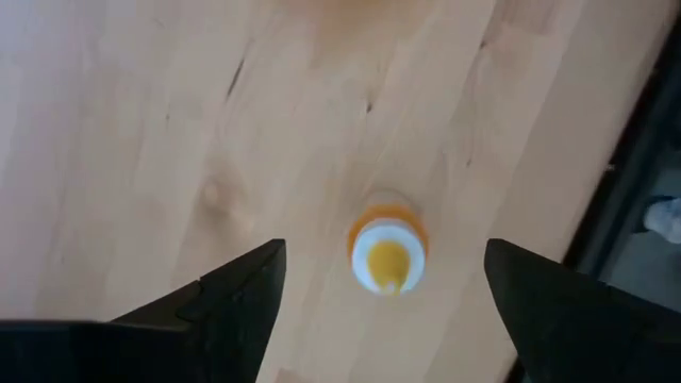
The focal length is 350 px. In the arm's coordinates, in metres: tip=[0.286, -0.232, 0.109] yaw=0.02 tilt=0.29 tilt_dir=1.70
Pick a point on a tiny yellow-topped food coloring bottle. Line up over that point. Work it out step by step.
Tiny yellow-topped food coloring bottle: pixel (389, 255)
Spot straight below the gripper: (371, 239)
Offset right in the image ≈ 0.007 m
Offset up in the image ≈ -0.005 m
Image right, in the arm's axes = (cos(yaw), sin(yaw)) = (cos(0.02), sin(0.02)) = (1.000, 0.020)
Image up, in the arm's axes = (-sin(yaw), cos(yaw)) = (-0.020, 1.000)
Move = offset right × image right + offset up × image up = 0.007 × (1.000, 0.020) + (-0.005) × (-0.020, 1.000) = (0.007, -0.005) m
New position = tip + move = (0.286, -0.232) + (0.007, -0.005) = (0.293, -0.237) m
Distance to move = √(0.007² + (-0.005)²) = 0.009 m
Lined up before moving (within 0.02 m)? 0.009 < 0.02, so yes
